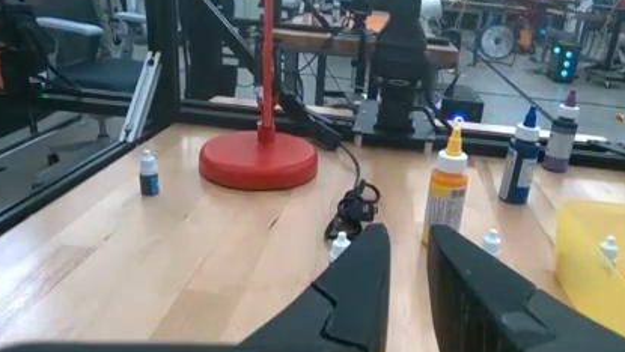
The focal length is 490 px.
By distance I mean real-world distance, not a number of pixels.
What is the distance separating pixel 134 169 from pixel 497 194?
46.4cm

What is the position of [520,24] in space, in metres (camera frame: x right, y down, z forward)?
(1.633, -1.190, 3.685)

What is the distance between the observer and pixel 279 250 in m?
0.470

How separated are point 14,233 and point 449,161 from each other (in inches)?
16.15

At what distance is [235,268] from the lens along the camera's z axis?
43.8 cm

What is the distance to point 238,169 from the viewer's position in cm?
58.5

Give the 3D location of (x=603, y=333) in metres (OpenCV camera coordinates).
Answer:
(0.038, 0.021, 0.060)

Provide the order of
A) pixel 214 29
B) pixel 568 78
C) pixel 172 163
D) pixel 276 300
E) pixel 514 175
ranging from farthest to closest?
pixel 568 78
pixel 214 29
pixel 172 163
pixel 514 175
pixel 276 300

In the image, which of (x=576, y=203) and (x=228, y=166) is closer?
(x=576, y=203)

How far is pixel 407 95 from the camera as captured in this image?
72.5cm

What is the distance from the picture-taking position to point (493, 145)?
74.2cm

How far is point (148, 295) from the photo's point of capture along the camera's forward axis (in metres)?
0.398

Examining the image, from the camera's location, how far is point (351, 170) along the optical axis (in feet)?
2.186

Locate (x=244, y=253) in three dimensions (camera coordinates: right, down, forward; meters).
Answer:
(-0.062, 0.072, 0.463)

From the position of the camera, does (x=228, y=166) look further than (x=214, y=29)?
No

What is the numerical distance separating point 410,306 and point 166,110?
555 millimetres

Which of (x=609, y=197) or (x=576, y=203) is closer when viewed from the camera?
(x=576, y=203)

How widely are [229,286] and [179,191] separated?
0.664 feet

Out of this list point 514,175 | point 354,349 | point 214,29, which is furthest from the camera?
point 214,29

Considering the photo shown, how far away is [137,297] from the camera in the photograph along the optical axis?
1.297 feet

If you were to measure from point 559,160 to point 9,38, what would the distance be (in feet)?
2.502

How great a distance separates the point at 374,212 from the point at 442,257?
18.08 inches

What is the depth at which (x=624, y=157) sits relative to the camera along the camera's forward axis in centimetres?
72.1
